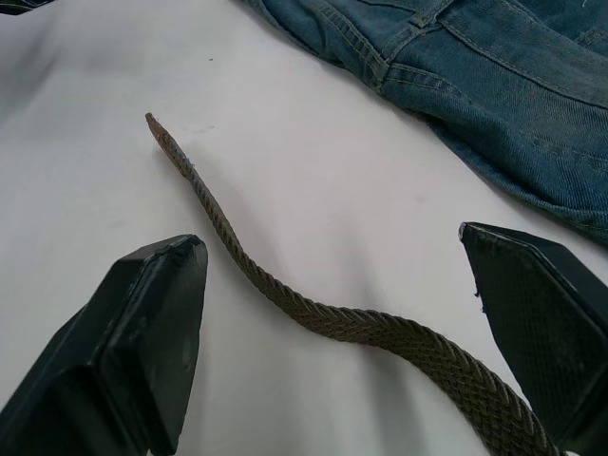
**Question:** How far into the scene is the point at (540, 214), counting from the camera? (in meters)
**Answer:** ~0.203 meters

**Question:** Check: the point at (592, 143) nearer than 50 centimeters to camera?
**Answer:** yes

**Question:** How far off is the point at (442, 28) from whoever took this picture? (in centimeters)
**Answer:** ~26.3 centimeters

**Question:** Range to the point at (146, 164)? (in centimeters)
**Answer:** ~21.7 centimeters

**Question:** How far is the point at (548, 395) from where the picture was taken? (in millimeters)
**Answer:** ~67 millimeters

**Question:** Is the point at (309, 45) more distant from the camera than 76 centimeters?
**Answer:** no

